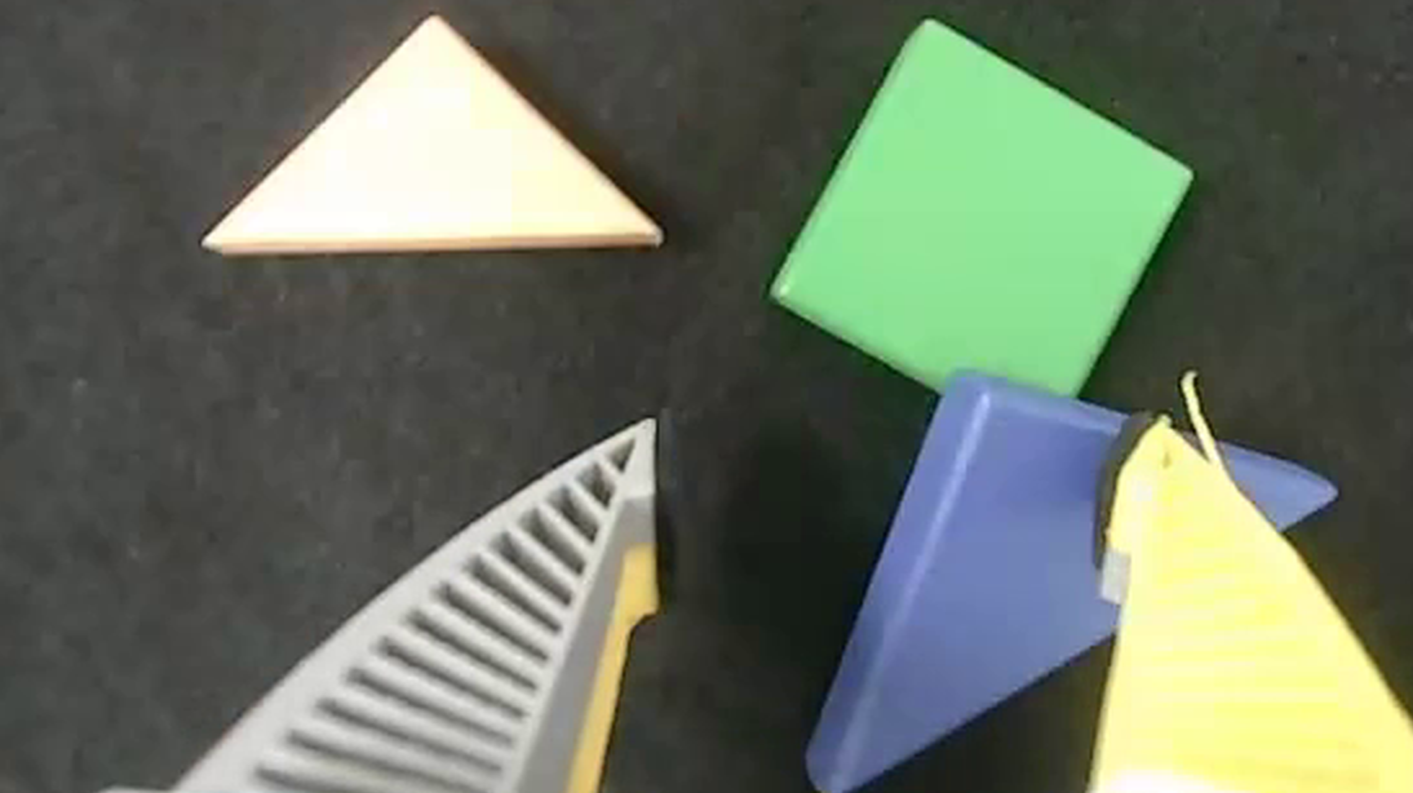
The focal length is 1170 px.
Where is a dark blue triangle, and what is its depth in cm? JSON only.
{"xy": [964, 590], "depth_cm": 12.1}
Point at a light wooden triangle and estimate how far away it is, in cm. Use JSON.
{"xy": [432, 164], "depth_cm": 12.7}
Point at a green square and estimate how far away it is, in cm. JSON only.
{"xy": [985, 210], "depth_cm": 12.5}
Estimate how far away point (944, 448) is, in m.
0.122
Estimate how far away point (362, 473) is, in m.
0.128
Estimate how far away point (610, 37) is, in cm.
13.5
